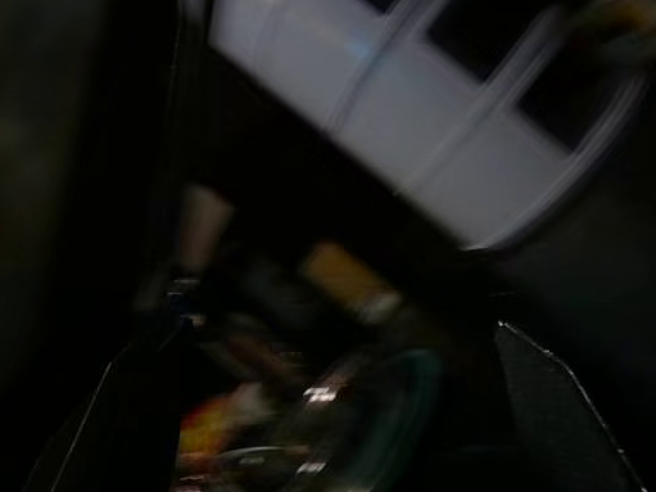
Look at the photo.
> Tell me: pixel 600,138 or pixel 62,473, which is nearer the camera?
The closer one is pixel 62,473.
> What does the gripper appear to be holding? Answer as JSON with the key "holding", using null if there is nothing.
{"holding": null}
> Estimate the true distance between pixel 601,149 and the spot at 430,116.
Around 5.8 inches.
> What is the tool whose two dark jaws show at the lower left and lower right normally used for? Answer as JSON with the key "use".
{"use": "grasping and picking up objects"}
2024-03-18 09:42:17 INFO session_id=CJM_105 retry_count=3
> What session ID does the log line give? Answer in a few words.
CJM_105
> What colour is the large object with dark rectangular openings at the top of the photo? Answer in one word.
White
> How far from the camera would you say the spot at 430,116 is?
Maybe 19.5 inches.
